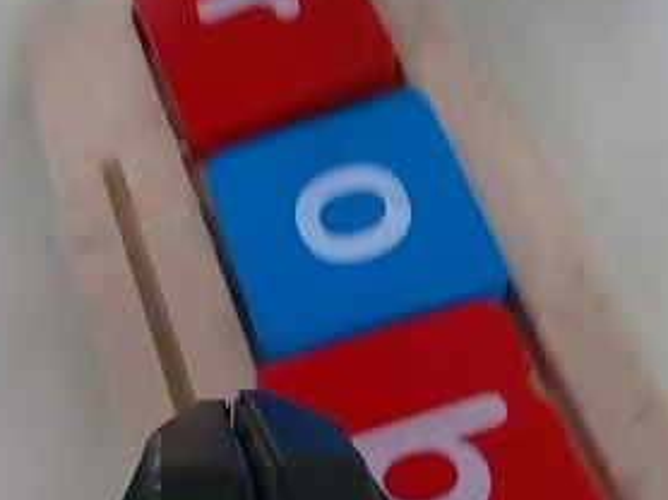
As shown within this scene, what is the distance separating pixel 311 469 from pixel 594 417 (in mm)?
62

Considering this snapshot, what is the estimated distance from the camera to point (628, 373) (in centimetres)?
12.8

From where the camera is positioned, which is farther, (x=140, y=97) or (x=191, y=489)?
(x=140, y=97)

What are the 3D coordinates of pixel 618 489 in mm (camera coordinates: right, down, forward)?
(35, 30, 121)

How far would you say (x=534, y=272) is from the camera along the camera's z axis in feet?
0.44

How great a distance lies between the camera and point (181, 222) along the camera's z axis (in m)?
0.14

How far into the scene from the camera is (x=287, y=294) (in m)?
0.13

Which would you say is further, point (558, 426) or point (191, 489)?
point (558, 426)

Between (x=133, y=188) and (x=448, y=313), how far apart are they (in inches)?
2.09

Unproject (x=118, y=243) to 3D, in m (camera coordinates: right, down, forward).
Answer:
(-0.032, -0.001, 0.140)

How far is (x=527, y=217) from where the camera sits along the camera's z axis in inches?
5.47

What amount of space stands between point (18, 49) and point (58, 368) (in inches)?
2.58

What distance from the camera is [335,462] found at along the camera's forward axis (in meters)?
0.08

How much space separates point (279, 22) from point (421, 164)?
34mm

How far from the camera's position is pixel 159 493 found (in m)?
0.07

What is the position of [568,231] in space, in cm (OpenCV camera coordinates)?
(3.2, -0.2, 13.8)

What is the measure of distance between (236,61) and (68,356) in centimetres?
5.2

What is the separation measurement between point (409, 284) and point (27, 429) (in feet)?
0.20

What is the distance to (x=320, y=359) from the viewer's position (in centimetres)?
11.8

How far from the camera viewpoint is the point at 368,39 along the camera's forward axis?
0.15 meters
